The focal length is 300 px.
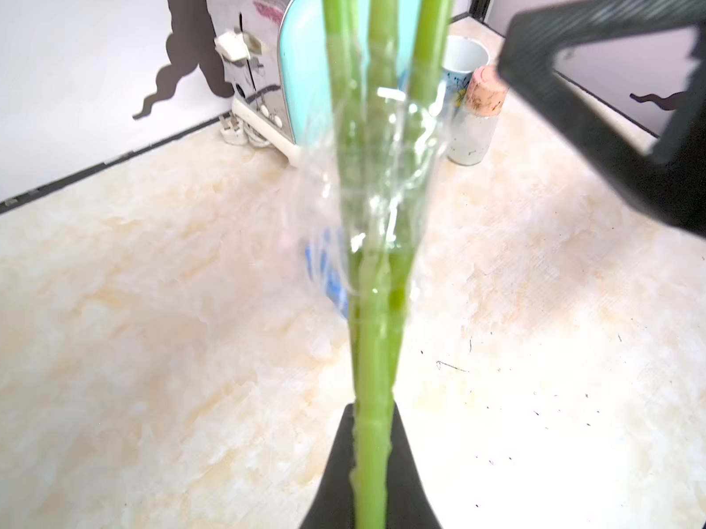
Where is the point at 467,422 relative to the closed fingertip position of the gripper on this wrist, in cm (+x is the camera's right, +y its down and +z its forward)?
(11.1, 9.9, 19.8)

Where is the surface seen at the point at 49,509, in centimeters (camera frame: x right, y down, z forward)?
(-25.8, 19.5, 27.2)

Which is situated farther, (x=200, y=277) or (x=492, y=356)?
(x=200, y=277)

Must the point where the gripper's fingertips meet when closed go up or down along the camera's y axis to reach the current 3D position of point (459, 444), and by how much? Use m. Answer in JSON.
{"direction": "down", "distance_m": 0.115}

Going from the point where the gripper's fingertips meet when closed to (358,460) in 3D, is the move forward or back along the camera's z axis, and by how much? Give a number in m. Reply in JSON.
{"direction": "back", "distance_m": 0.042}

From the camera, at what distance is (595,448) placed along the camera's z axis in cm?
28.4

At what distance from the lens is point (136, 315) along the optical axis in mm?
343

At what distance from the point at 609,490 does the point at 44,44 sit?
740 mm

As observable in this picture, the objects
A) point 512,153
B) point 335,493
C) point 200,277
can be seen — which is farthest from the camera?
point 512,153

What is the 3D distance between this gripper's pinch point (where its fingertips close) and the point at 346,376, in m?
0.227

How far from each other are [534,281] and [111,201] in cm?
56.1

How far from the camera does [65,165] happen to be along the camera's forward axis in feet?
1.436

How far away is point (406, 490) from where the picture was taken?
0.062 meters

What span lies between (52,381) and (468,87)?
55.1 centimetres

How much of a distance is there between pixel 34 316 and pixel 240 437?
0.883 ft

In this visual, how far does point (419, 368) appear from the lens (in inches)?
12.46

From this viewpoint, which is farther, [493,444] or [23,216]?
[23,216]

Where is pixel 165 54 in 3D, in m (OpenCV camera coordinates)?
(-0.264, -0.278, 0.419)

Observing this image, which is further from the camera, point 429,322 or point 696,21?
point 429,322

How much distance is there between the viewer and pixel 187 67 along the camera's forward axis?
0.444 metres

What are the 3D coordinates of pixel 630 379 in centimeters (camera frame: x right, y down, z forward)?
(29.9, 11.5, 30.9)

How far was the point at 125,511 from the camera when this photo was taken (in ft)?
0.887

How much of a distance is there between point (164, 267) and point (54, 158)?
24.4 centimetres

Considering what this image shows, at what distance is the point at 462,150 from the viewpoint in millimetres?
417

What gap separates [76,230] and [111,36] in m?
0.235

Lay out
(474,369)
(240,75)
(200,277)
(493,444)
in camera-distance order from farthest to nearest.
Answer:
1. (240,75)
2. (200,277)
3. (474,369)
4. (493,444)

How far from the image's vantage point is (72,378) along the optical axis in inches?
12.47
